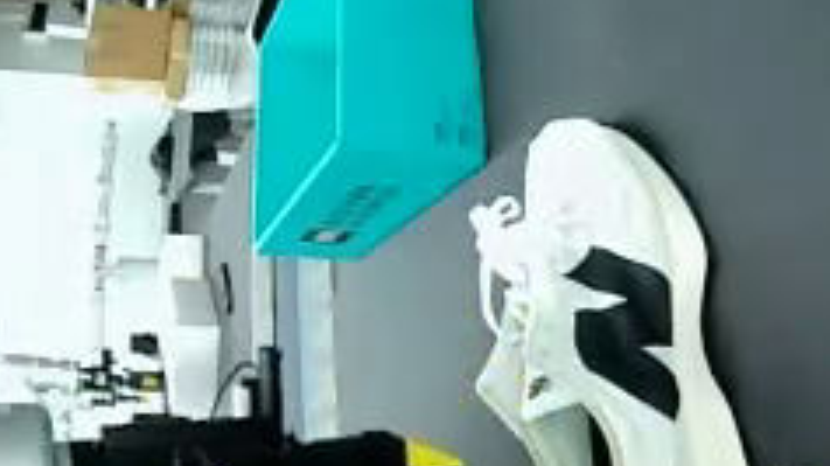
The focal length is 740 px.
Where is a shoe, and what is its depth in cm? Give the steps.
Pixel: (604, 268)
Edges: (485, 372), (701, 329)
Size in the image = √((701 - 485)² + (372 - 329)²) = 220 px
Actual size ≈ 12.4 cm
Distance = focal length · actual size / size in the image = 740 · 12.4 / 220 = 41.7 cm
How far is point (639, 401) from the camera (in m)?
0.366
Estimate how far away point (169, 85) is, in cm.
271.4
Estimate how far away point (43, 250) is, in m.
4.123
